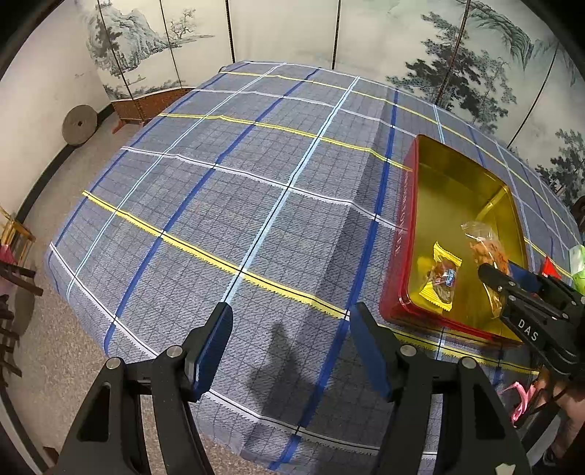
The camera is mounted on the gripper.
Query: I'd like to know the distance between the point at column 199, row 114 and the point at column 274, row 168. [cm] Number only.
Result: 21.8
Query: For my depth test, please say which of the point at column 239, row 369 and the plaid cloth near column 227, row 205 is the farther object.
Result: plaid cloth near column 227, row 205
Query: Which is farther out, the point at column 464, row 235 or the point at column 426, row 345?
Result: point at column 464, row 235
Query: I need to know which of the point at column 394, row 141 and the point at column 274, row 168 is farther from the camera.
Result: point at column 394, row 141
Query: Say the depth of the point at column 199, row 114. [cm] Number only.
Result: 32.9
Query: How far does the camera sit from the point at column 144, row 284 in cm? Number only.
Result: 19.1
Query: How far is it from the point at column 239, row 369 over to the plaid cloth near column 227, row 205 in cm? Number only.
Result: 16.5
